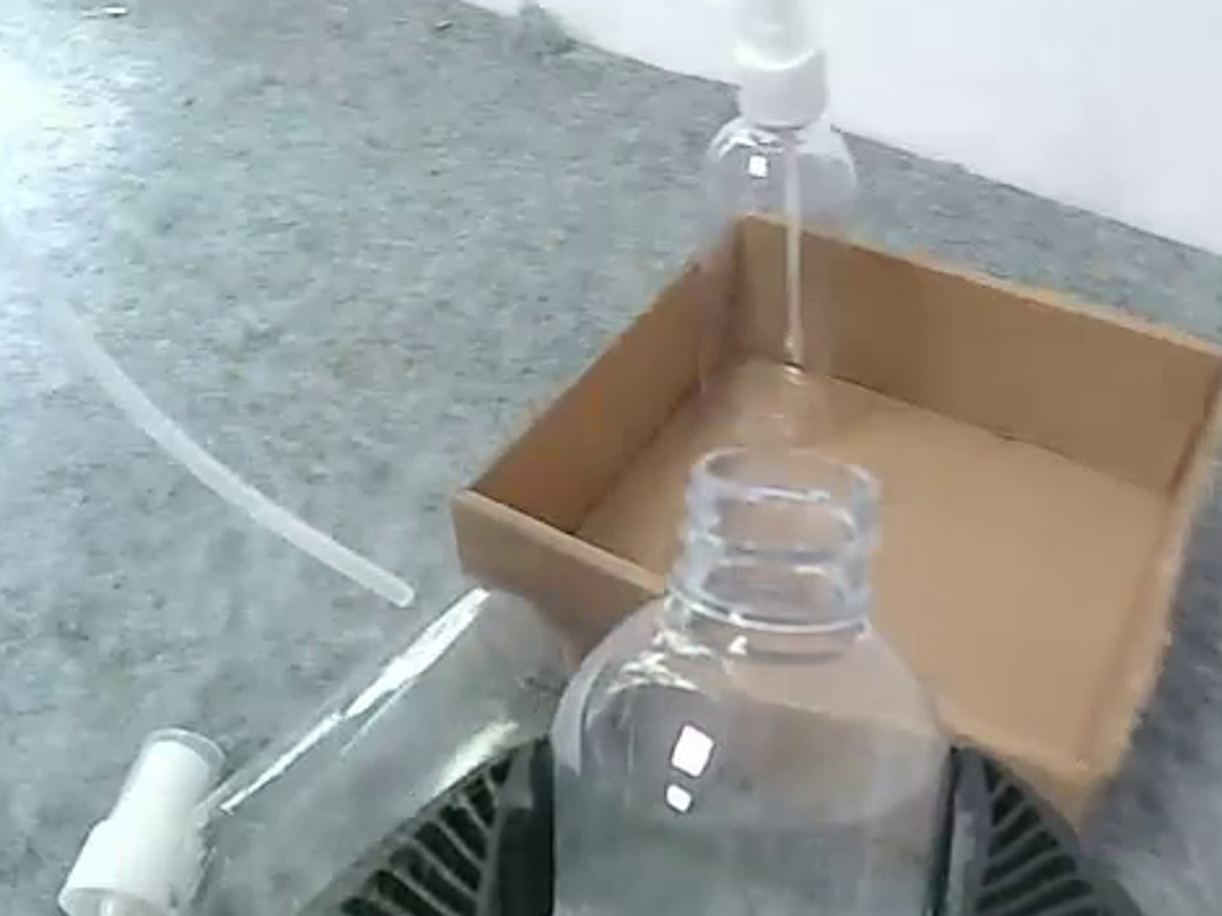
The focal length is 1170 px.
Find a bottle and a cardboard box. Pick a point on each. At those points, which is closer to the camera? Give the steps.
Bottle: at (748, 743), depth ≈ 11.7 cm
Cardboard box: at (1036, 429), depth ≈ 38.6 cm
Compare the depths: 11.7 < 38.6
Closer to the camera: bottle
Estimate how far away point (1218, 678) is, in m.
0.30
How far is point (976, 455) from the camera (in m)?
0.39
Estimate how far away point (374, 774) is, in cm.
28.8
